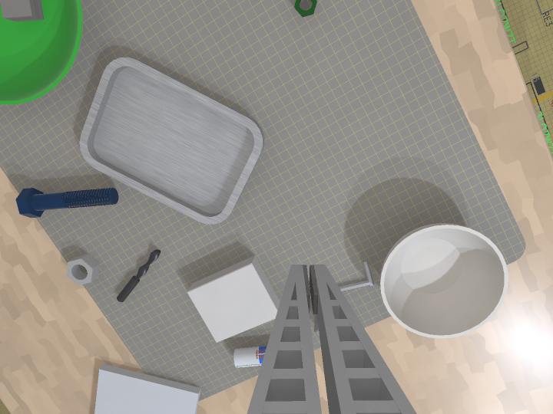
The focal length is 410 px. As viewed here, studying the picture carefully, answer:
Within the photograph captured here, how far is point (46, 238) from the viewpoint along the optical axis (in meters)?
0.416

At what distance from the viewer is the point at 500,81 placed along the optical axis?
0.339m

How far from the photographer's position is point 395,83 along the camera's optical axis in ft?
1.135

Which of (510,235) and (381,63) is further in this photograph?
(510,235)

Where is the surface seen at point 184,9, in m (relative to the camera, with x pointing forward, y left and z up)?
(0.348, 0.077, 0.166)

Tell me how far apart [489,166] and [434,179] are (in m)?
0.046

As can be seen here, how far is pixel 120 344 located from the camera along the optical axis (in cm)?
43.8

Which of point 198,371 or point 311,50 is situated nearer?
point 311,50

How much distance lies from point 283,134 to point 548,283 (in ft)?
0.905

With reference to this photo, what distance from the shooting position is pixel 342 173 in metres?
0.369

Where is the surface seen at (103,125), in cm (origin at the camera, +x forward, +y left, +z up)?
(37.7, 15.8, 7.4)

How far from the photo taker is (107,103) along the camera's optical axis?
1.220 ft

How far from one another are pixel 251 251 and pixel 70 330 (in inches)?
8.62

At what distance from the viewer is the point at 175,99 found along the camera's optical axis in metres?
0.365

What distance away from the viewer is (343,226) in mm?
381

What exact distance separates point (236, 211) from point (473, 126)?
22.0 centimetres

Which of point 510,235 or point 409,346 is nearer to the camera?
point 510,235
